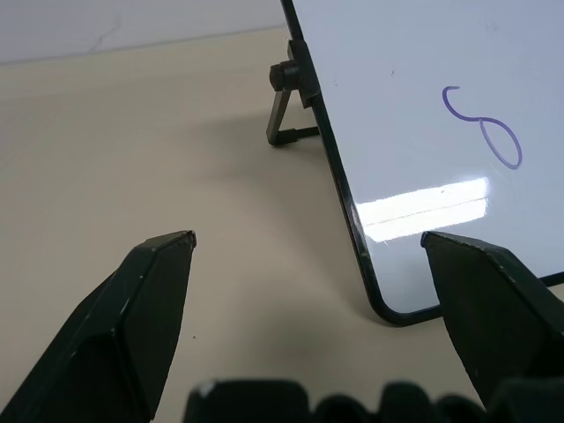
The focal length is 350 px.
nearer of the spot at pixel (x=328, y=59) and the spot at pixel (x=511, y=365): The spot at pixel (x=511, y=365).
line length the spot at pixel (x=328, y=59) to the spot at pixel (x=511, y=365): 5.7 inches.
the spot at pixel (x=367, y=127)/the spot at pixel (x=216, y=186) farther from lens: The spot at pixel (x=216, y=186).
distance from camera to the spot at pixel (x=545, y=157): 6.5 inches.
d(the spot at pixel (x=475, y=46), the spot at pixel (x=545, y=157)): 2.6 inches.
the spot at pixel (x=475, y=46) depth: 6.9 inches.
